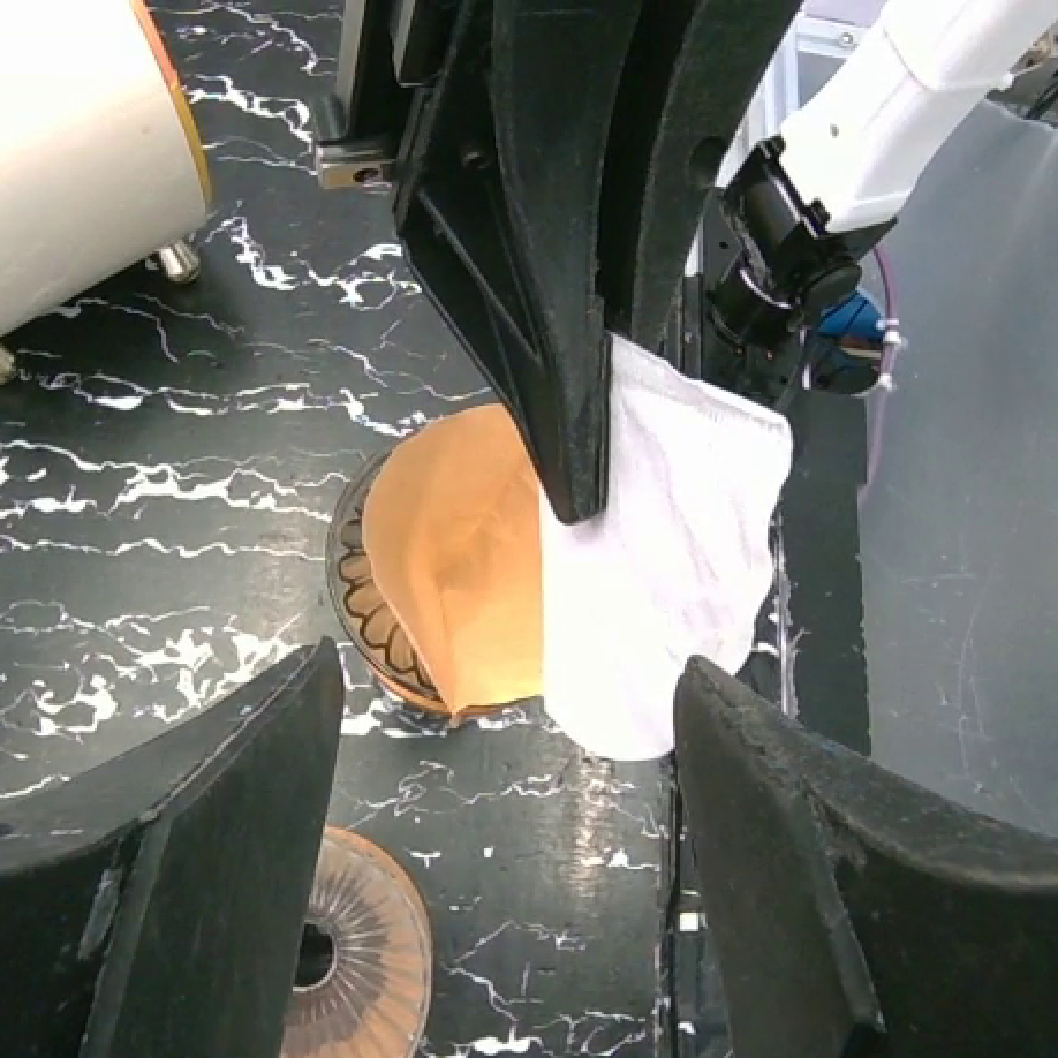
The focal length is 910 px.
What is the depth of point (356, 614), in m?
0.325
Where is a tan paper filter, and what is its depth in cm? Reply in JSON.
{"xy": [450, 524], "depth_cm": 35.9}
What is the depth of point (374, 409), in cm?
56.5
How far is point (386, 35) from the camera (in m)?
0.170
